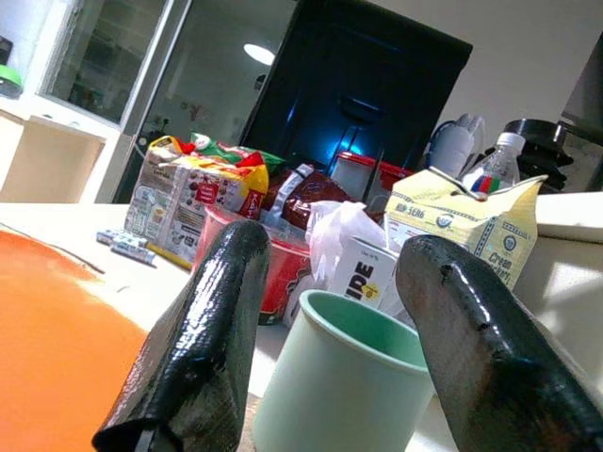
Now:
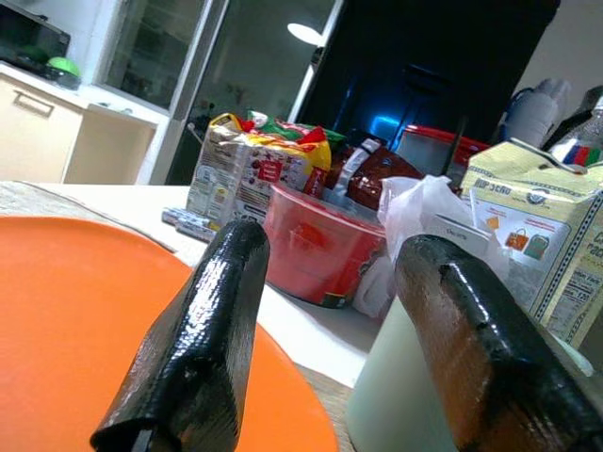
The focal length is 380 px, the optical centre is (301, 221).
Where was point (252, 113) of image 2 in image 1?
[196, 135]
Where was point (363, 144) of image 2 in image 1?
[297, 169]
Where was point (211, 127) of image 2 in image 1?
[150, 149]
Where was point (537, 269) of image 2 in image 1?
hidden
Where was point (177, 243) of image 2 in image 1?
[107, 264]
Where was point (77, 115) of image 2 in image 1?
[18, 126]
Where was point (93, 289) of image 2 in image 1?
[8, 311]
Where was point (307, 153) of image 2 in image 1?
[243, 176]
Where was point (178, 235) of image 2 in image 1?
[112, 255]
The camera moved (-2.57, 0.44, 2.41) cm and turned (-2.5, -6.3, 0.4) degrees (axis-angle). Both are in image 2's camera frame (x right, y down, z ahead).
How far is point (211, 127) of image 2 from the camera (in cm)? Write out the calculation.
In image 1: (150, 149)
Lens distortion: small
With the camera's turn undone = (150, 149) rotated by (2.5, 6.3, -0.4) degrees = (195, 136)
Shift in x = 195 − 211 = -16 px
Pixels from centre = 195 − 301 = -106 px
Depth = (focal length × move right − pixels from centre × move ahead) / shift = (380 × (-2.57) − (-106) × 2.41) / (-16) = (-976.6 − (-255.46)) / (-16) = -721.14 / (-16) = 45.1 cm
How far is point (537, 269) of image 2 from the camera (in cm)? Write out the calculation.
In image 1: hidden, so can't triangulate
Depth by eye ≈ 31.0 cm
